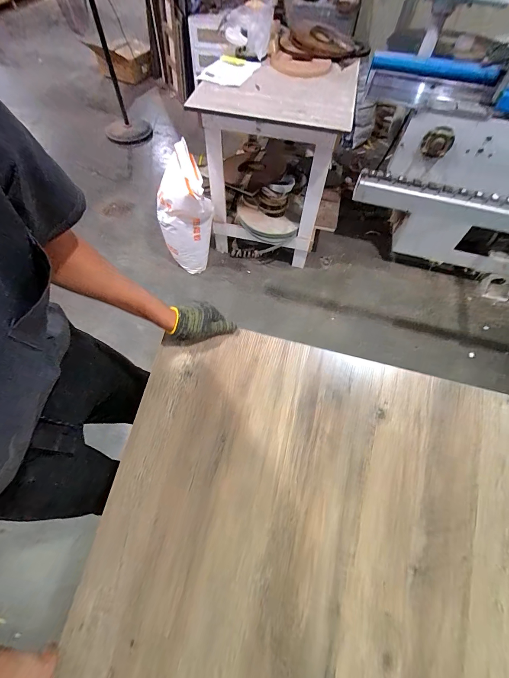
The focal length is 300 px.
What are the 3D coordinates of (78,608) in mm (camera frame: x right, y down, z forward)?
(-315, 482, 533)

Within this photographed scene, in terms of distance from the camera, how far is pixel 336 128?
3.861 feet

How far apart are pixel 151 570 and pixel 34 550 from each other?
832 mm

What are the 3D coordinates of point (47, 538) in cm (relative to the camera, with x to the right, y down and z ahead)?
(-78.1, 75.5, 112.7)

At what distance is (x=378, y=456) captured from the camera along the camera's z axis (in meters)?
0.622

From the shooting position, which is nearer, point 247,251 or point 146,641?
point 146,641

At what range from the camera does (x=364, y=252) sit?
204.2 centimetres

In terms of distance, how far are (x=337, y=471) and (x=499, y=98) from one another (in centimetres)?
157.3

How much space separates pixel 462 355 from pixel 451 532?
1.326 metres

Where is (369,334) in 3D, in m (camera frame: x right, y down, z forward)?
(0.664, -0.026, 1.714)

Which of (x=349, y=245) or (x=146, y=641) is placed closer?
(x=146, y=641)

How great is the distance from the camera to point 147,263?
6.383ft

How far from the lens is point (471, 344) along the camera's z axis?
1692 millimetres

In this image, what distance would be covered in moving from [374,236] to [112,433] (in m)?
2.045

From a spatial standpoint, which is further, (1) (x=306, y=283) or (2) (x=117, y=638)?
(1) (x=306, y=283)

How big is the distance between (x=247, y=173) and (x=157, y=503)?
1854 millimetres

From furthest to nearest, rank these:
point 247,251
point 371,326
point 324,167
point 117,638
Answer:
point 247,251 → point 371,326 → point 324,167 → point 117,638

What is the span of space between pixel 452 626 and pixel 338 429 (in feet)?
1.366

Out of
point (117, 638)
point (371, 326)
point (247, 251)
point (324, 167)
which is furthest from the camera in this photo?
point (247, 251)

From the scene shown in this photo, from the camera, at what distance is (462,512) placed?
0.599 metres

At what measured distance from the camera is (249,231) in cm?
176.7

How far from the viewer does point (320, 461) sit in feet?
2.028

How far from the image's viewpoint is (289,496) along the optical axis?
60.0 cm
